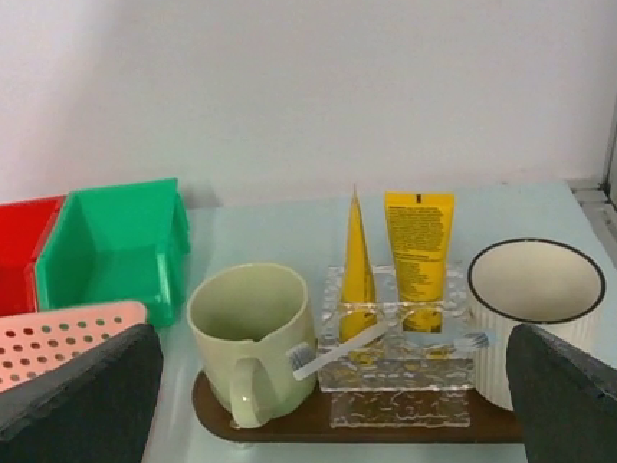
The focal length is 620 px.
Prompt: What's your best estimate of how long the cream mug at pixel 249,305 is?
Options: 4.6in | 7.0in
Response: 4.6in

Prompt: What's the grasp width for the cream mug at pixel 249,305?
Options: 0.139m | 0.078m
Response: 0.078m

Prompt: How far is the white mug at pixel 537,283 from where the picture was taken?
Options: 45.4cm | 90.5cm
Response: 45.4cm

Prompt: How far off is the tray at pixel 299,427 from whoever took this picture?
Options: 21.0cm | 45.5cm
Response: 45.5cm

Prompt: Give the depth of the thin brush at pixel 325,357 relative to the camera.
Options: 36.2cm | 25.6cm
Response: 36.2cm

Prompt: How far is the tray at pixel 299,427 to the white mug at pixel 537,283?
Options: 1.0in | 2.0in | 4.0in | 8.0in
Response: 8.0in

